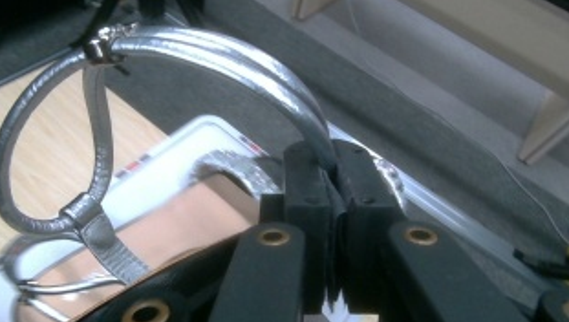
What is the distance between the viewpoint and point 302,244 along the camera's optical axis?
7.0 cm

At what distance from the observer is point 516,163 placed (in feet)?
4.741

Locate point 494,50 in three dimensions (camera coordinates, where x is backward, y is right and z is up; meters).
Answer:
(-1.317, 0.708, 0.373)

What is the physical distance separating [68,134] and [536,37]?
1.316m

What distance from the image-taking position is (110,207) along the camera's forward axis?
0.334m

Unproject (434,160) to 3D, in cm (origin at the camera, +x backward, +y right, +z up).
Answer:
(-138.7, 52.3, 0.4)

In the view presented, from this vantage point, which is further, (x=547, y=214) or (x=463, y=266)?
(x=547, y=214)

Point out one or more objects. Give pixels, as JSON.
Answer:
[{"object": "sandal", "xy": [172, 53]}]

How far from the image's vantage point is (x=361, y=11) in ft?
5.888

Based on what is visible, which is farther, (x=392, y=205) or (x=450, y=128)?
(x=450, y=128)

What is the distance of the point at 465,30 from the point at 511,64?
0.191m

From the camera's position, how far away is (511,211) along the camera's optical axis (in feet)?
4.335

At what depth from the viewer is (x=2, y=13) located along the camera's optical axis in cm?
118.9

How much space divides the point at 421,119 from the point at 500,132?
12.63 inches

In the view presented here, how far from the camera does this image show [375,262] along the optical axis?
0.079 meters

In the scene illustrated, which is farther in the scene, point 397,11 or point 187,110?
point 397,11

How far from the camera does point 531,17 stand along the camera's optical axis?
118.7cm

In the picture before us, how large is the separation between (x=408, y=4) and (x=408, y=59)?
302 millimetres
